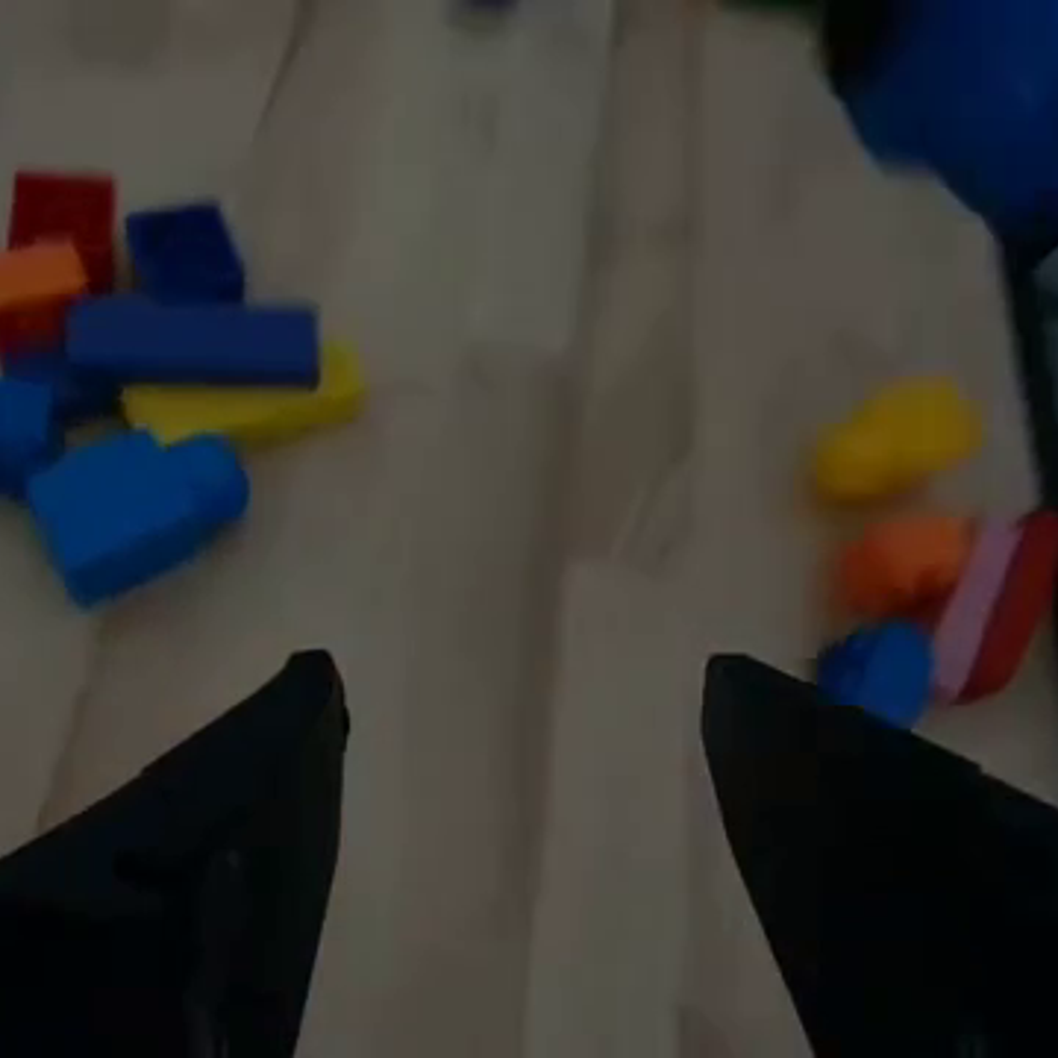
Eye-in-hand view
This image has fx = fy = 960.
**Question:** Must the small orange block at (24,280) go left or right to be in the horizontal centre of the picture?
**Answer:** Right.

**Question:** The yellow block at (260,415) is fixed in place; which horizontal direction should the small orange block at (24,280) be shifted to reach it?
**Answer:** Right.

**Question:** To move the small orange block at (24,280) onto the spot where the blue block at (136,339) is, which way and how far in camera left/right, up/down and forward/back? A rough figure will do.
**Answer:** 3 centimetres to the right, 2 centimetres down, 0 centimetres forward.

**Question:** With fingers that open to 5 centimetres, is the blue block at (136,339) too wide for the gripper to close around it? Return a boolean.
**Answer:** False

